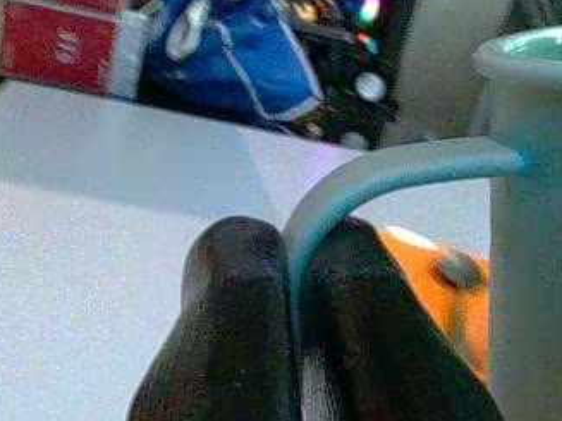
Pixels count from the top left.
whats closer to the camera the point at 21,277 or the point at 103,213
The point at 21,277 is closer to the camera.
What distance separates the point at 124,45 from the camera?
It's 93.8 cm away.
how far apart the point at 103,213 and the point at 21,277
approx 13.2 cm
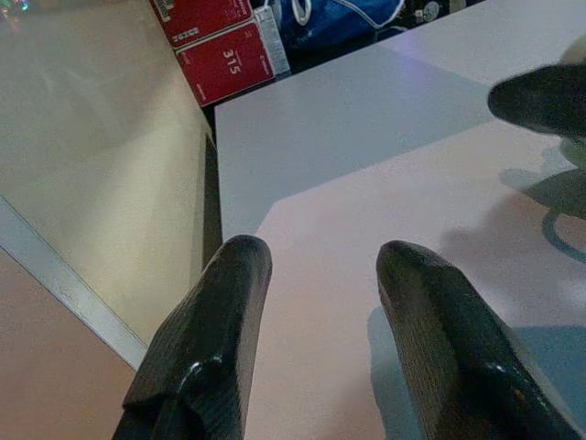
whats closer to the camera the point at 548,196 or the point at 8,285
The point at 8,285 is closer to the camera.
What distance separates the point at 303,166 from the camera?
It's 38.6 cm away.
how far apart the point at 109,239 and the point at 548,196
approx 28.2 cm
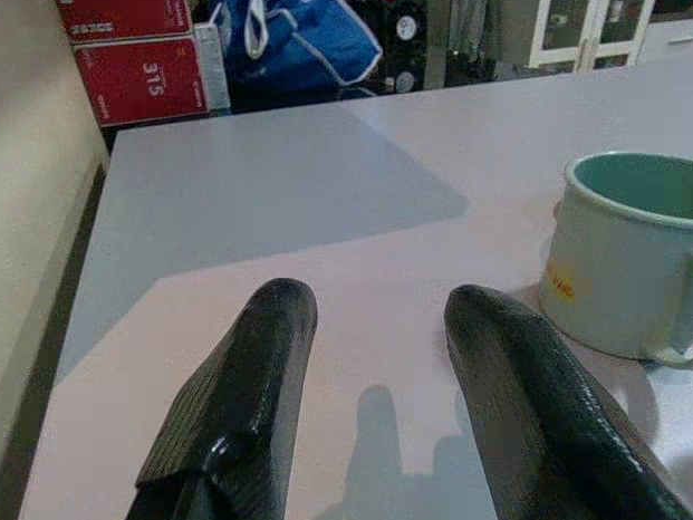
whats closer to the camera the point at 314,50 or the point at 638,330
The point at 638,330 is closer to the camera.
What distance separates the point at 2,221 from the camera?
It's 29.5 cm away.
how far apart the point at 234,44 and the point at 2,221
approx 48.9 cm
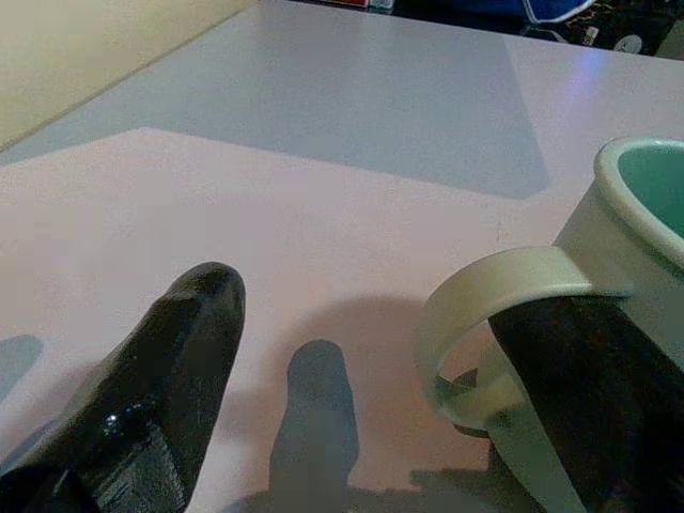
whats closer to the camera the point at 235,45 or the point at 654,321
The point at 654,321 is closer to the camera.
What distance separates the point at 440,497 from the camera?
It's 12.1 cm away.
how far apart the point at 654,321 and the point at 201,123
approx 26.8 cm
